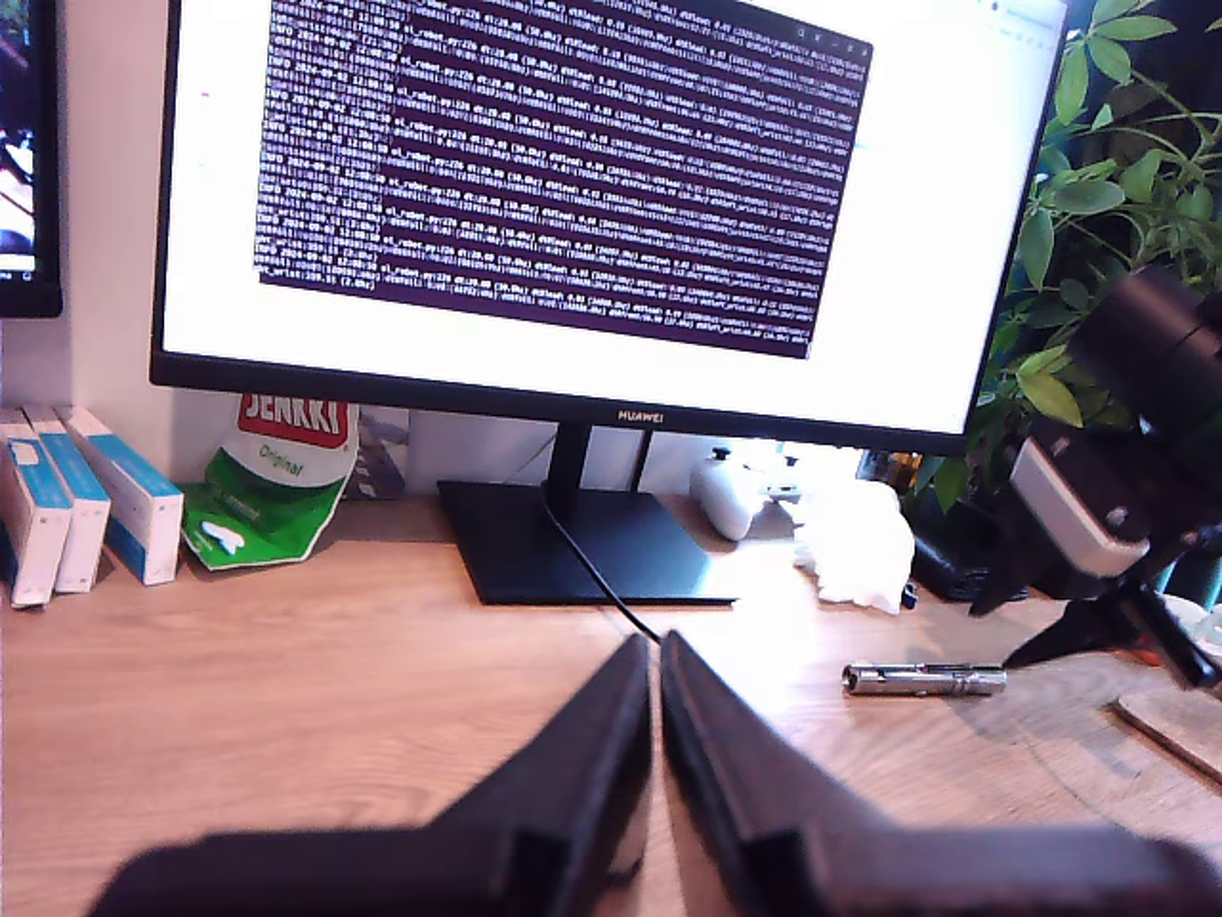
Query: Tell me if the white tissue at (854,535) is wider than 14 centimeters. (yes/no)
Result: No
